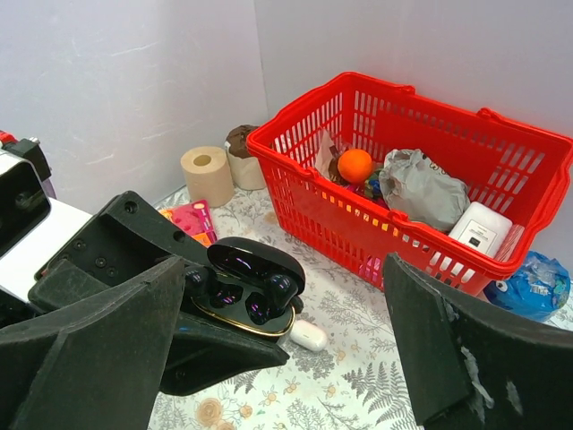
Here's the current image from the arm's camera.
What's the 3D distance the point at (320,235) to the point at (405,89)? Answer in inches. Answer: 13.0in.
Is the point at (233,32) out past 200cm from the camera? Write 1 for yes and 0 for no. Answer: 0
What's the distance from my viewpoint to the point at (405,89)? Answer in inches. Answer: 26.9in.
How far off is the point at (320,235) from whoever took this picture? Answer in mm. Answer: 675mm.
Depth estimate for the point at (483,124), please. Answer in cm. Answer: 61.8cm.
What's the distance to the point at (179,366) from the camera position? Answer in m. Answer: 0.194m.
